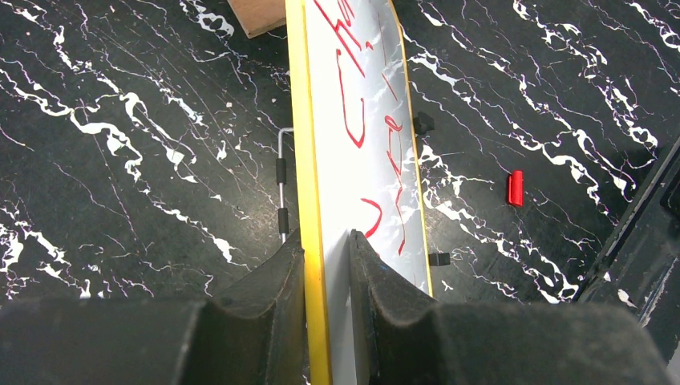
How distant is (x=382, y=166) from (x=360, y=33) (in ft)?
0.270

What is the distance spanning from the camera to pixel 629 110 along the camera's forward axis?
17.80 inches

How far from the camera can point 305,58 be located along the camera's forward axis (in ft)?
0.412

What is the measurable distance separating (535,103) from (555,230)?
6.28 inches

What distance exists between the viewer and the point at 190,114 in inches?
14.65

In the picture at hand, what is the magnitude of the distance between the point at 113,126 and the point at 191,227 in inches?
5.30

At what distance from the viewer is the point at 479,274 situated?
391 mm

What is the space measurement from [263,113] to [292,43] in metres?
0.266

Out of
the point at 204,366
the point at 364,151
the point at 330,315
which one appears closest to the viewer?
the point at 204,366

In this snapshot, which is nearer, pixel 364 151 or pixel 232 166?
pixel 364 151

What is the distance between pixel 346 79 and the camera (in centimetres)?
16.7

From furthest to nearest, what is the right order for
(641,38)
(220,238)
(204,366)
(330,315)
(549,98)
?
(641,38) → (549,98) → (220,238) → (330,315) → (204,366)

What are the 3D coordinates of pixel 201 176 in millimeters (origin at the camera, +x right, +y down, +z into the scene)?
(-139, -21, 365)

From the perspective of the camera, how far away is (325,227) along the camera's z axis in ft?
0.399

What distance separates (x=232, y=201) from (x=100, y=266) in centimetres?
14.2

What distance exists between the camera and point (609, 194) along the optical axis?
0.430 meters

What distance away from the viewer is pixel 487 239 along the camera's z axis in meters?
0.399

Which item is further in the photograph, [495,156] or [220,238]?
[495,156]

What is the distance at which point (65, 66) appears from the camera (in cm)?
36.1

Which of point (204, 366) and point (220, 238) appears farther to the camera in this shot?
point (220, 238)

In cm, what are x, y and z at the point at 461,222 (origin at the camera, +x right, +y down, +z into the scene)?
(14.7, 3.1, 39.7)

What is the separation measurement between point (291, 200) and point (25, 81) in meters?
0.300

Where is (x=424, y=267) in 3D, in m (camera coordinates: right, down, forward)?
(0.092, 0.072, 0.350)
